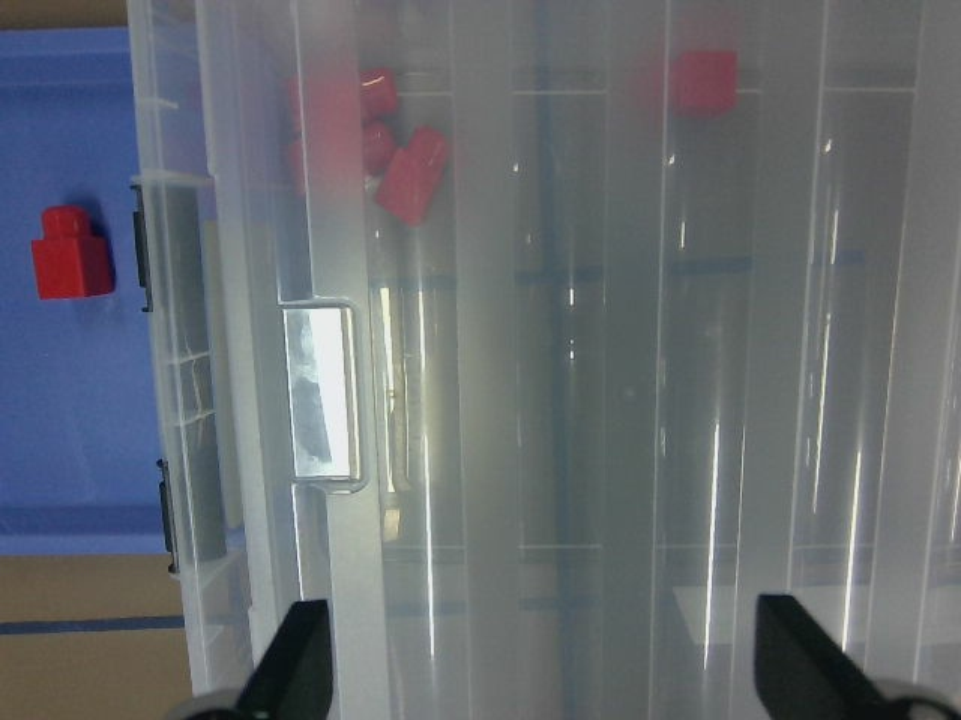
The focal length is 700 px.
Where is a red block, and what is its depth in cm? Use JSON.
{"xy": [71, 258], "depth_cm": 44.6}
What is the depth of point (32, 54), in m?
0.421
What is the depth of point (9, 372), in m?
0.475
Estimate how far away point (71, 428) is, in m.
0.485
